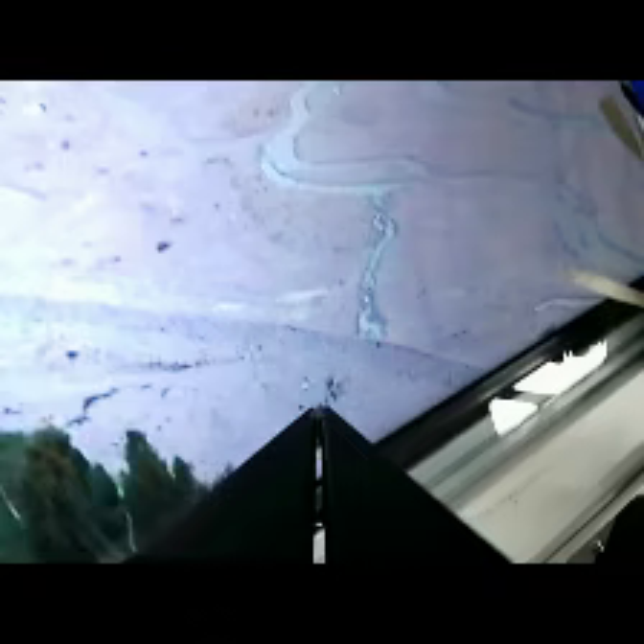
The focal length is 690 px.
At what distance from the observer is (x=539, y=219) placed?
19.54 inches

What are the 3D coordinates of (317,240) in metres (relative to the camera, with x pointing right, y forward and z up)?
(0.010, 0.395, 0.053)

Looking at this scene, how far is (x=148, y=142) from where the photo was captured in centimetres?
33.5

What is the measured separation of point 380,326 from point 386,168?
96 mm

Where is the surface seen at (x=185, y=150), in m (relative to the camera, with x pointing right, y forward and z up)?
(-0.057, 0.346, 0.091)

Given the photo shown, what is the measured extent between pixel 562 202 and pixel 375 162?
0.176 meters

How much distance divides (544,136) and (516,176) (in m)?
0.042

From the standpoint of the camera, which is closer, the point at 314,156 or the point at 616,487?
the point at 314,156

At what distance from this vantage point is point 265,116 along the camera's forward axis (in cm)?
36.9

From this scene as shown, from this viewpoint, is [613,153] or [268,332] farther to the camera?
[613,153]

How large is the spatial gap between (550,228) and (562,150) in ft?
0.189

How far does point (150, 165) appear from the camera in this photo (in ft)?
1.106

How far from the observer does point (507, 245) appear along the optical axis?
0.481 m

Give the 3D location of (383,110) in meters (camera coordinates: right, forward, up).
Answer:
(0.050, 0.413, 0.133)

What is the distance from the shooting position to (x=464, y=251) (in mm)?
460

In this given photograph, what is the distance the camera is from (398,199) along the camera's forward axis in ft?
1.396

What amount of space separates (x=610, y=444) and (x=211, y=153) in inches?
15.90

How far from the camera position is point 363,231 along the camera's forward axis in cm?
41.2

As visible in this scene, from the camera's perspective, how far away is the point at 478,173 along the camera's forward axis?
46.1cm

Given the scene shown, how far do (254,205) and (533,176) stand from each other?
22.8 cm
